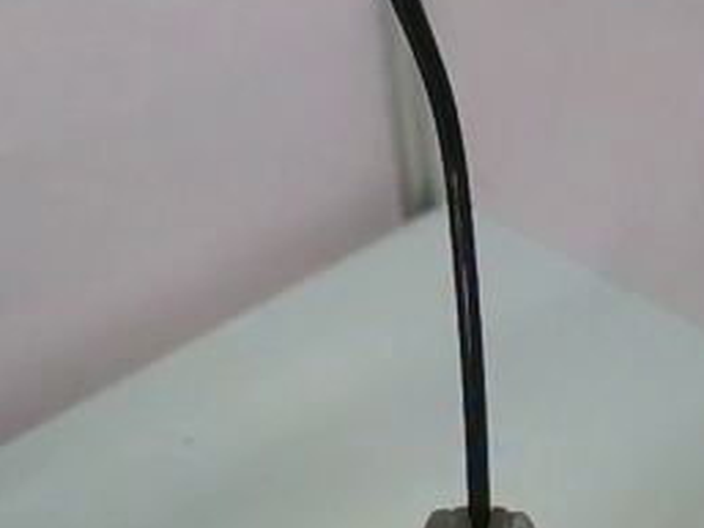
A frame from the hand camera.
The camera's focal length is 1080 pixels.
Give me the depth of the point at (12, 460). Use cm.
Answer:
Roughly 84.5 cm from the viewpoint.
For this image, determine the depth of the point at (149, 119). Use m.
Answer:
0.902 m.
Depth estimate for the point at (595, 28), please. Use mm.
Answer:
Roughly 817 mm.
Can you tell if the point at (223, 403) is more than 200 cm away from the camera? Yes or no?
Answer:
no
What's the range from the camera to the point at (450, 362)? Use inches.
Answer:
Roughly 34.3 in from the viewpoint.
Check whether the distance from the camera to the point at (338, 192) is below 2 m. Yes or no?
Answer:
yes
